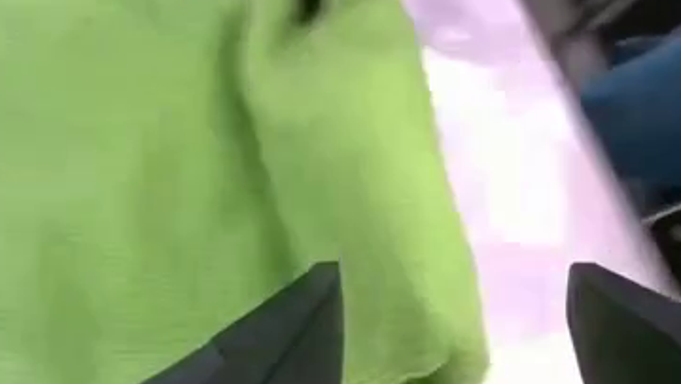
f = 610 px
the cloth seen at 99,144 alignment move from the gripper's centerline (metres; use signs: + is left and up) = +0.093, +0.012
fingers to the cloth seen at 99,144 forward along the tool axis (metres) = 0.063
